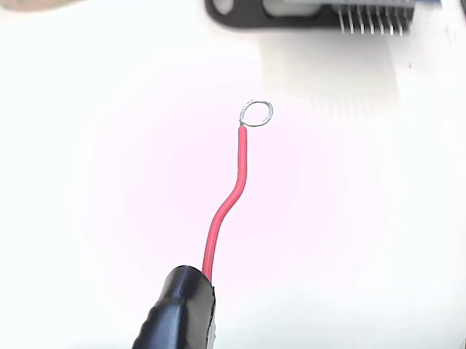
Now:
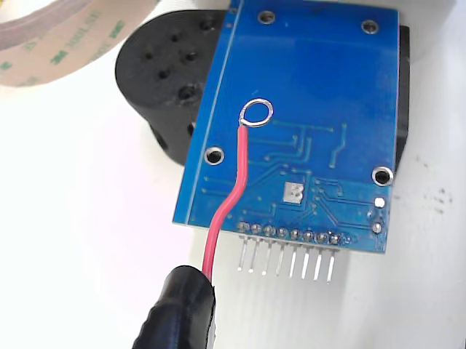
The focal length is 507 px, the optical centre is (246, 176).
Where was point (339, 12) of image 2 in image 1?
out of view
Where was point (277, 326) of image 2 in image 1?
[357, 128]
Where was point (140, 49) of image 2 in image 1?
out of view
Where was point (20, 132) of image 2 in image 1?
[63, 35]
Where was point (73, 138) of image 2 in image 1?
[124, 28]
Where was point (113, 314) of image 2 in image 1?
[197, 149]
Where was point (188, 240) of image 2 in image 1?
[258, 78]
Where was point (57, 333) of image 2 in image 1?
[133, 184]
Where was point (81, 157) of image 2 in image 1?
[136, 39]
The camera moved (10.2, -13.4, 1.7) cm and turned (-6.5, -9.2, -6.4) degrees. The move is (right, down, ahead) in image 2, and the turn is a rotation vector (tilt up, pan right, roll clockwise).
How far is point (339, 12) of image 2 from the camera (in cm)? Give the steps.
Same point in image 1: out of view, so can't triangulate
Depth by eye ≈ 24.4 cm
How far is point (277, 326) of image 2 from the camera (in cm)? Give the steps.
Same point in image 1: (357, 128)
Lens distortion: too large to triangulate
Depth by eye ≈ 26.3 cm
